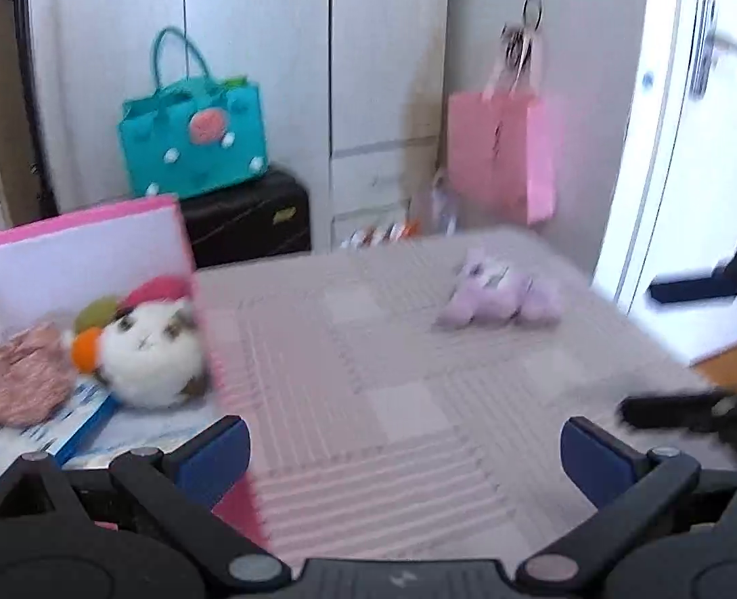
Is the striped tablecloth at pixel (398, 401) in front of the teal handbag at pixel (195, 137), as seen from the camera?
1: Yes 2: No
-> 1: Yes
Identify whichever of the pink box at pixel (24, 246) and the pink paper bag at pixel (500, 158) lies farther from the camera.
1: the pink box 2: the pink paper bag
-> 2: the pink paper bag
How far back from the lens is the black suitcase at pixel (248, 218)?
1: 1013 mm 2: 4056 mm 3: 2027 mm 4: 506 mm
-> 1: 1013 mm
How far away from the viewer does the small purple plush at pixel (495, 297) sit?
1: 415 mm 2: 665 mm
-> 1: 415 mm
So how far is the point at (483, 118) from the black suitcase at pixel (248, 218)?
1: 569 mm 2: 2412 mm 3: 1172 mm 4: 4964 mm
-> 1: 569 mm
Find the distance between the white round plush at pixel (147, 353) and the camera.
1: 287 mm 2: 417 mm 3: 606 mm
-> 1: 287 mm
Determine whether the point at (126, 422) is located at a distance greater than 600 mm from the camera.
1: No 2: Yes
-> 1: No
